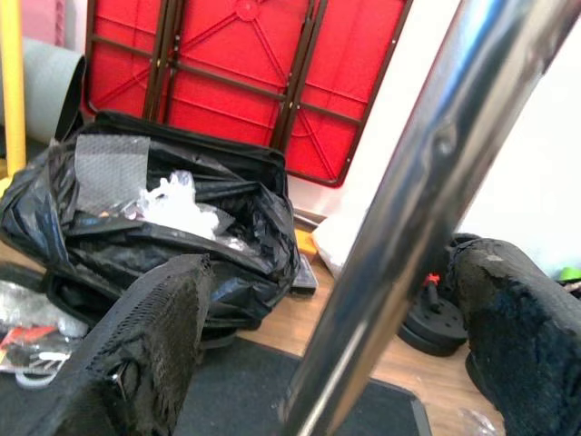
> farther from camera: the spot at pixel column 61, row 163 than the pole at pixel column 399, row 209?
yes
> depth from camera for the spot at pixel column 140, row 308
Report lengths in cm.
7.1 centimeters
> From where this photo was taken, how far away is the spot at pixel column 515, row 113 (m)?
0.107 meters
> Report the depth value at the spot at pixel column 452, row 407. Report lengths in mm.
786 millimeters
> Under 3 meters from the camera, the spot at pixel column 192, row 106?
yes
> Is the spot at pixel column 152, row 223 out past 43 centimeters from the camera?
yes
